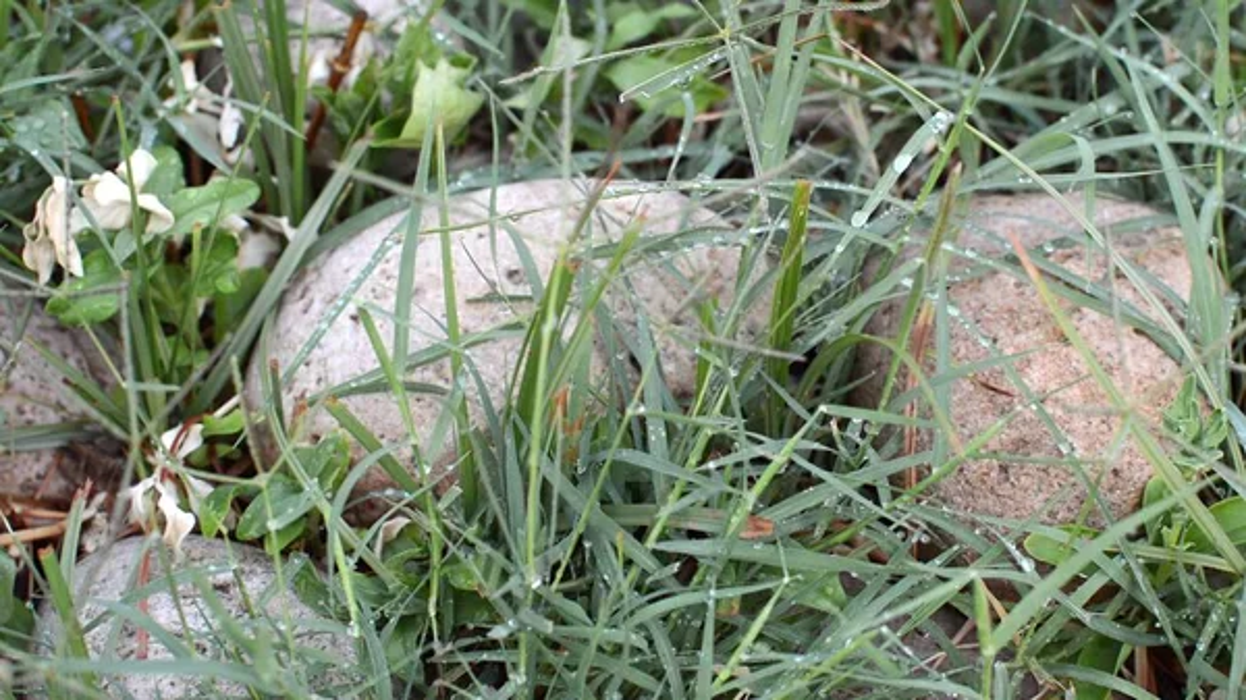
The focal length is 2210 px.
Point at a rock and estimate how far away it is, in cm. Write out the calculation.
Location: (493, 302)
Edges: (256, 356), (738, 239)
Span in pixels = √((738 − 256)² + (356 − 239)²) = 496 px
True span ≈ 14.7 cm
Distance = focal length × true span / span in pixels = 2210 × 14.7 / 496 = 65.5 cm
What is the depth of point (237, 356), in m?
0.668
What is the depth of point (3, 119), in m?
0.663
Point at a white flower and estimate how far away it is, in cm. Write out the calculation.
Location: (167, 487)
Edges: (165, 543), (183, 426)
Span in pixels = √((183 − 165)² + (543 − 426)²) = 118 px
True span ≈ 3.4 cm
Distance = focal length × true span / span in pixels = 2210 × 3.4 / 118 = 63.7 cm
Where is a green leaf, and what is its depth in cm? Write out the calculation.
Location: (669, 96)
Edges: (609, 69), (723, 98)
Span in pixels = √((723 − 609)² + (98 − 69)²) = 118 px
True span ≈ 3.9 cm
Distance = focal length × true span / span in pixels = 2210 × 3.9 / 118 = 73.0 cm
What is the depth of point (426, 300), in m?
0.656
